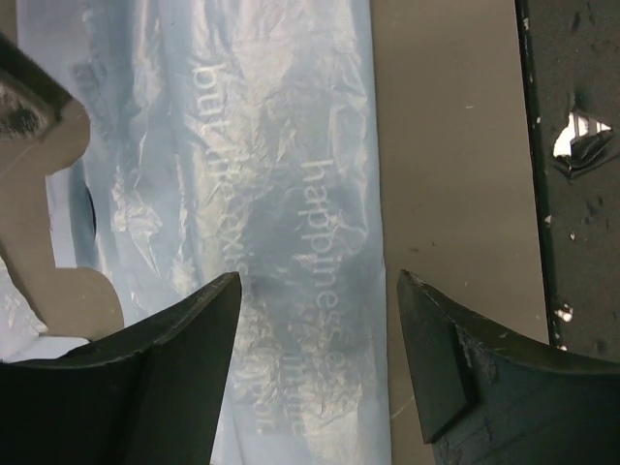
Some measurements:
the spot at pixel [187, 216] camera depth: 20.6 cm
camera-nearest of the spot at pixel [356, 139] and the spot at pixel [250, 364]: the spot at pixel [356, 139]
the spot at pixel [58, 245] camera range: 25.9 cm
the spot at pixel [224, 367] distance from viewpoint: 12.6 cm
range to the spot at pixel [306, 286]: 18.8 cm
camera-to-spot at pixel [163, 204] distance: 21.5 cm
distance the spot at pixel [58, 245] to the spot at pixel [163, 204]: 10.4 cm
